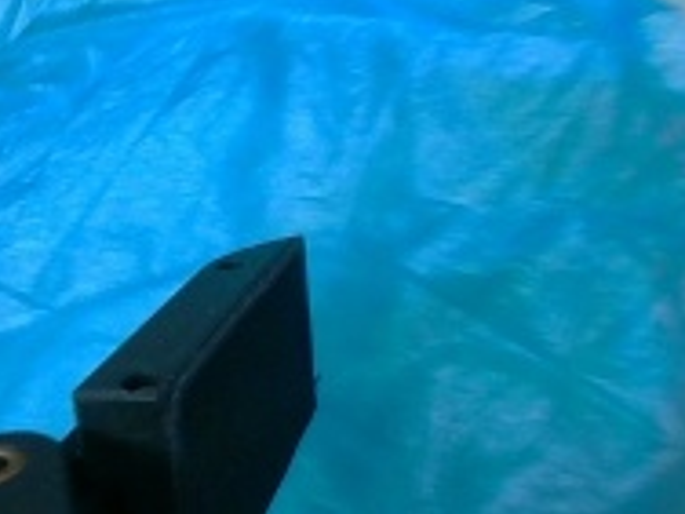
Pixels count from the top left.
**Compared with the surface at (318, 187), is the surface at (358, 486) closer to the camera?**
yep

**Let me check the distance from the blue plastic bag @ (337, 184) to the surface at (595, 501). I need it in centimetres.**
around 6.8 centimeters

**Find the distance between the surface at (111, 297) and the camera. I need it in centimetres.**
around 13.9 centimeters

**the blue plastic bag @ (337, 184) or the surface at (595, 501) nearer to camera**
the surface at (595, 501)

